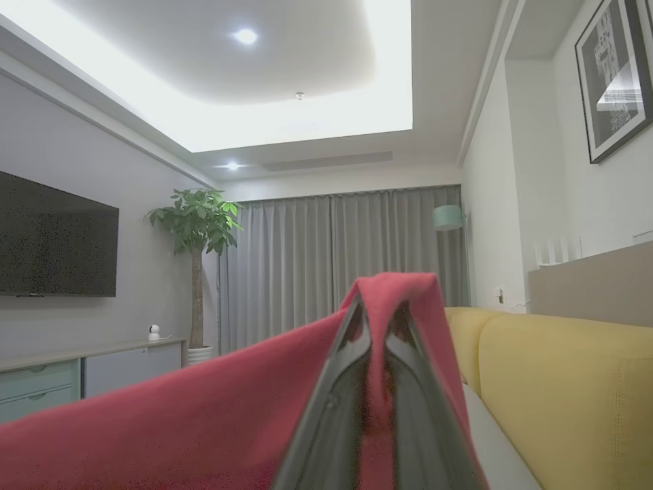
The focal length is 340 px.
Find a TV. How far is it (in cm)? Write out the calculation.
Location: (20, 238)
Opposite edges: (26, 295), (29, 180)
Apparent size = √((29 - 26)² + (295 - 180)²) = 115 px
Actual size ≈ 70.5 cm
Depth = focal length · actual size / apparent size = 340 · 70.5 / 115 = 208.4 cm
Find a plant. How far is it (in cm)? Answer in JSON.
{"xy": [198, 231], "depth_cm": 328.9}
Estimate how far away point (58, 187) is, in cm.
225.7
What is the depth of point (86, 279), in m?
2.336
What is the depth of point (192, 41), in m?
2.235
